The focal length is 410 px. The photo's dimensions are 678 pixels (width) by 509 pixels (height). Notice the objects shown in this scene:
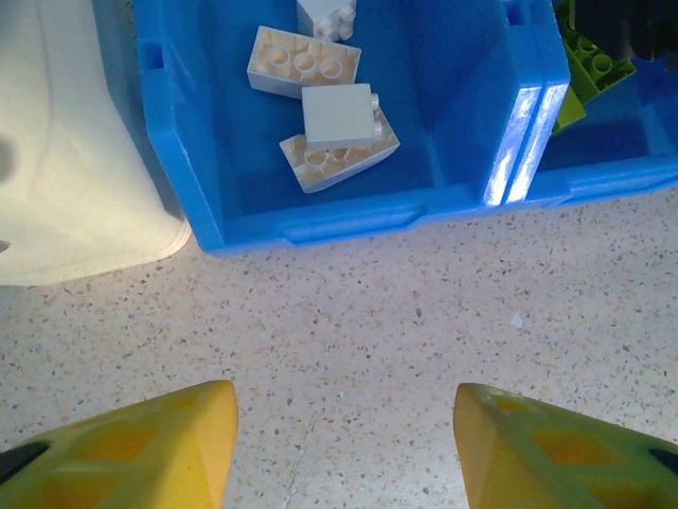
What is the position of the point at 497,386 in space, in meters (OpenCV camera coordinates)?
(0.098, 0.082, 0.253)

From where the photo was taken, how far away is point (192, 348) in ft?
0.81

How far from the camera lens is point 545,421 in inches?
2.78

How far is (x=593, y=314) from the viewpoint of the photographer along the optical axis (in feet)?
0.86

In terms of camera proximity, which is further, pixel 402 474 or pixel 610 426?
pixel 402 474

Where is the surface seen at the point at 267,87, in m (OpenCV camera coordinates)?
(-0.044, -0.103, 0.255)

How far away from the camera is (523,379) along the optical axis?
25.5 centimetres

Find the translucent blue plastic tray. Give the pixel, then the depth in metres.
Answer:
(319, 217), 0.204 metres

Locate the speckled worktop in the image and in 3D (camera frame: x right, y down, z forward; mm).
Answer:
[372,319], at (21, 40, 255)

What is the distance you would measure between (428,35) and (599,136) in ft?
0.45

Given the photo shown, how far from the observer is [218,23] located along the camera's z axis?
271mm

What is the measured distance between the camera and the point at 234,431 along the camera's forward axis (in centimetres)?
9.4

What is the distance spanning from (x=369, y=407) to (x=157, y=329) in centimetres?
13.6

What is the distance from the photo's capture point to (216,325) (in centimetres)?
24.8

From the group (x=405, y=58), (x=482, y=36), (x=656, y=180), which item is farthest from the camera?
(x=405, y=58)

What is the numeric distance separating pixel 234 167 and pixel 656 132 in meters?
0.28

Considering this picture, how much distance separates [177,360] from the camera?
244mm

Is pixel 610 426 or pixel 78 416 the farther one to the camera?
pixel 78 416

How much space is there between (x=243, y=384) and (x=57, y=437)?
0.609ft
